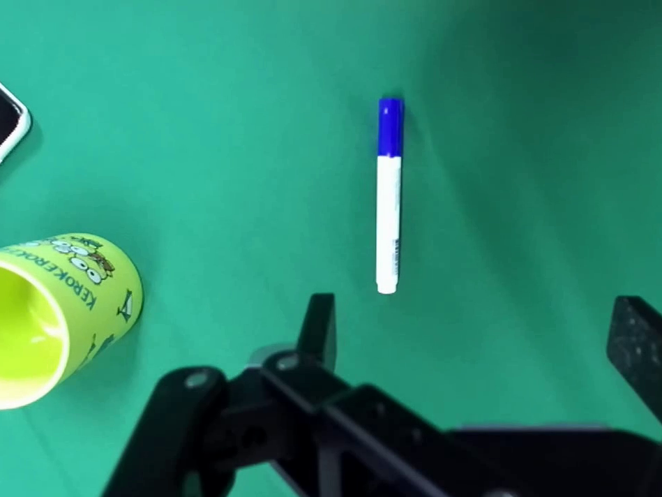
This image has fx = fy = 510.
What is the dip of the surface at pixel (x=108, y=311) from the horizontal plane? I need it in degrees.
89 deg
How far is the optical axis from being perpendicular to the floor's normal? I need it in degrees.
79 deg
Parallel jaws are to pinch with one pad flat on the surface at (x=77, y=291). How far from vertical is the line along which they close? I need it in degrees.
90 deg
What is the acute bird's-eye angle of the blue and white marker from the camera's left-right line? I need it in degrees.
90 deg
